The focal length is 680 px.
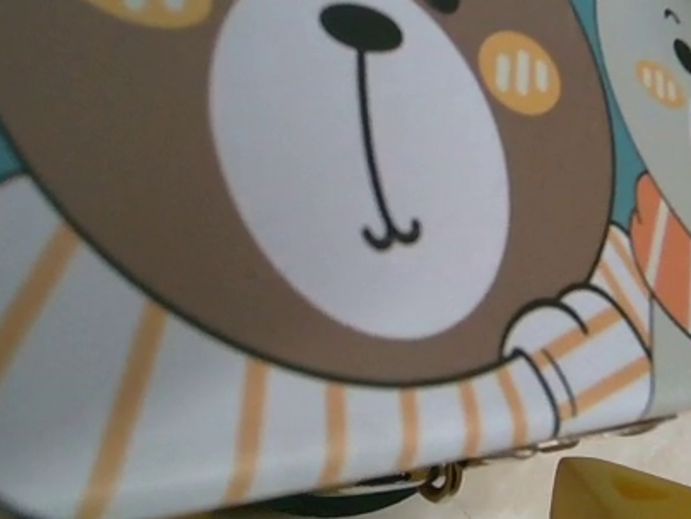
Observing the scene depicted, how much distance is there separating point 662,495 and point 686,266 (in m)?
0.03

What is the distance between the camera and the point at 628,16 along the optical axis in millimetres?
63

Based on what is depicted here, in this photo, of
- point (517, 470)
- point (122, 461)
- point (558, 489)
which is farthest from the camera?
point (517, 470)

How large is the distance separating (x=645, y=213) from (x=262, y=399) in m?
0.04

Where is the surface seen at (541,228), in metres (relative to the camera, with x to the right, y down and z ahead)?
(0.014, -0.002, 0.049)

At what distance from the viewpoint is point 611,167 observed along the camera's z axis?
0.06m

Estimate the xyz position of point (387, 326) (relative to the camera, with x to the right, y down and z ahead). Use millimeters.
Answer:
(3, 4, 40)

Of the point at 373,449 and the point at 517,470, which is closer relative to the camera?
the point at 373,449

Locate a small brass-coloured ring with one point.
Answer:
(437, 482)

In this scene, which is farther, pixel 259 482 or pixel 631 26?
pixel 631 26

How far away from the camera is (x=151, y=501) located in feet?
0.11

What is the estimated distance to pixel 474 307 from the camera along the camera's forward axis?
44 mm

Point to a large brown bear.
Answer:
(269, 84)

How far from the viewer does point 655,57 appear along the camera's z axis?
6.4cm

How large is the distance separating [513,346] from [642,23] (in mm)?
39

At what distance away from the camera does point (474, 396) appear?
1.66 inches

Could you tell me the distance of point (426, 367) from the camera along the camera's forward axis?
4.1 cm

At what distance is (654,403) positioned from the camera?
0.05 m
